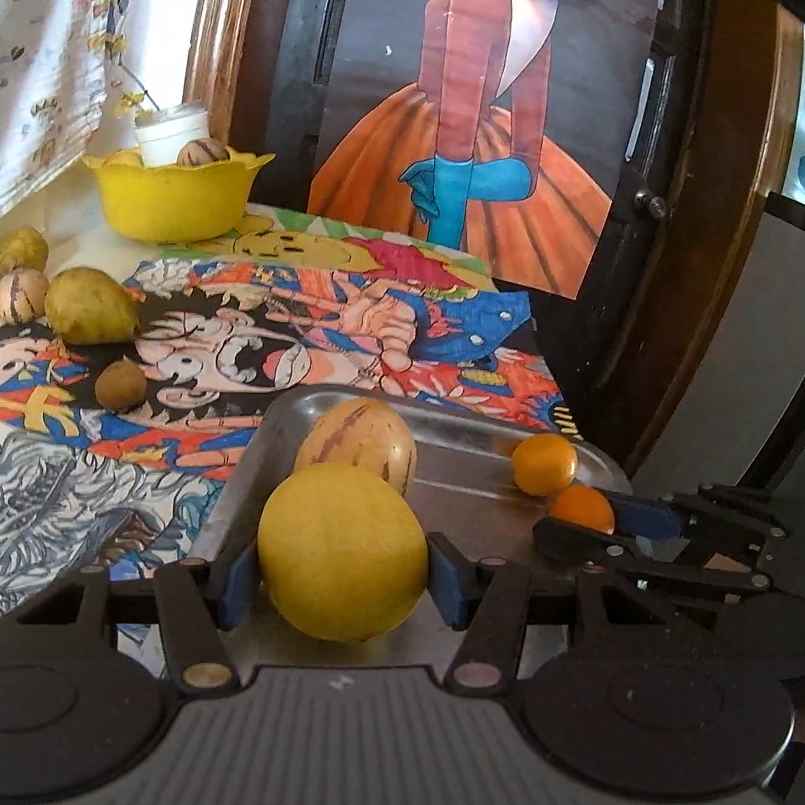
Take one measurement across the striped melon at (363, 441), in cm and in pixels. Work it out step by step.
Real span: about 4.4 cm
Edges: (310, 429), (416, 454)
Span in the image = sqrt((416 - 310)^2 + (454 - 429)^2) = 109 px
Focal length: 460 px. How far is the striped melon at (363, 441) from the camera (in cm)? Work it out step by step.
Distance from the camera = focal length * real span / span in the image = 460 * 4.4 / 109 = 18.6 cm
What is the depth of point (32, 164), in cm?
30.5
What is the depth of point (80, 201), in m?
0.439
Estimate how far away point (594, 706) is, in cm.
4.6
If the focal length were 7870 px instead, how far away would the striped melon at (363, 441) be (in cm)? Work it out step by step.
Distance from the camera = focal length * real span / span in the image = 7870 * 4.4 / 109 = 317.7 cm
